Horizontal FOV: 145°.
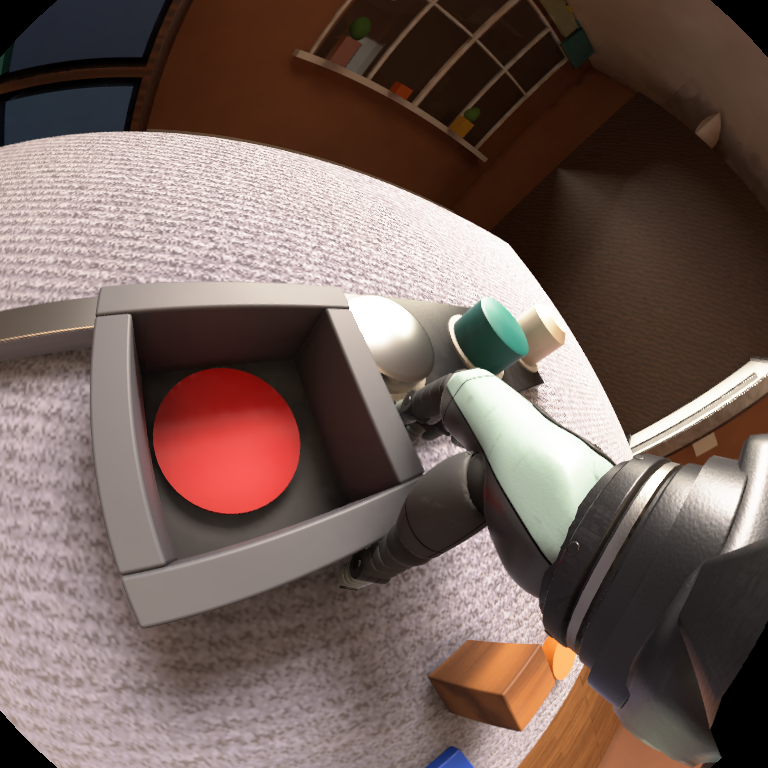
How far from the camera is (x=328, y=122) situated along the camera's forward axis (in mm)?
1897

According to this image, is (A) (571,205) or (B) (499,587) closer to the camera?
(B) (499,587)

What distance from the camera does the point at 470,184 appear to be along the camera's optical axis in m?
3.164

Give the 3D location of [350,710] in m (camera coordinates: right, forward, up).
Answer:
(-0.021, 0.111, -0.206)

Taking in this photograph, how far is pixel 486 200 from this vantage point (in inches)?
121.85

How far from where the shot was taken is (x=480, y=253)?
2.218 ft

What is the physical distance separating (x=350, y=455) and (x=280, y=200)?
34.2 centimetres

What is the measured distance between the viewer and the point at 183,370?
0.165m

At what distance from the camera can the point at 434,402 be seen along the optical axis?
155 mm

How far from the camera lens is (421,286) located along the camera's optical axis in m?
0.403

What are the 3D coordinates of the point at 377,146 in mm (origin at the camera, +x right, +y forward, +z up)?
(-63, 2308, 2291)

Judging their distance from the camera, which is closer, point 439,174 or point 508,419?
point 508,419

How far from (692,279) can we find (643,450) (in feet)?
4.148

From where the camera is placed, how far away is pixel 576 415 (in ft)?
1.730

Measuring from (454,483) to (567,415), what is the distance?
1.689ft

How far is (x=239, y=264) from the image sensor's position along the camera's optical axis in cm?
24.3

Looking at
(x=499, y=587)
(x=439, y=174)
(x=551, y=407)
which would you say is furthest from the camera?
(x=439, y=174)

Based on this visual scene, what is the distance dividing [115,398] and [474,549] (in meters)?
0.273

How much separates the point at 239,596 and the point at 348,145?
3126 millimetres

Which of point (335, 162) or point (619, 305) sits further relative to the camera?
point (335, 162)

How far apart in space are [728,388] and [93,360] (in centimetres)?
238.6

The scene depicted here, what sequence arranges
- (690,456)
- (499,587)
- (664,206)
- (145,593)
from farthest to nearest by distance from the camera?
1. (690,456)
2. (664,206)
3. (499,587)
4. (145,593)

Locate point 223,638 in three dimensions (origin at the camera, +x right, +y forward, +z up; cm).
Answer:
(-8.7, 10.7, -13.8)
